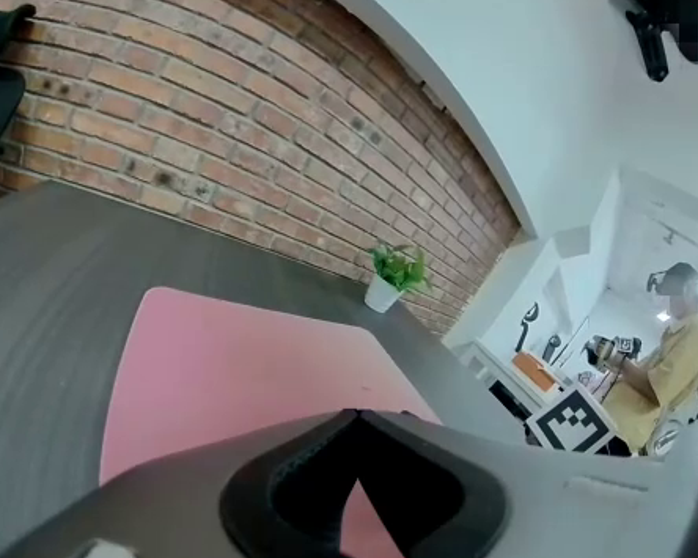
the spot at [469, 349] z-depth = 1157 millimetres
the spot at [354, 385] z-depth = 338 millimetres
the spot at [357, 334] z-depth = 504 millimetres
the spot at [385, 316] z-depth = 705 millimetres
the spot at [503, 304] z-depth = 1183 millimetres
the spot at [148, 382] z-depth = 172 millimetres
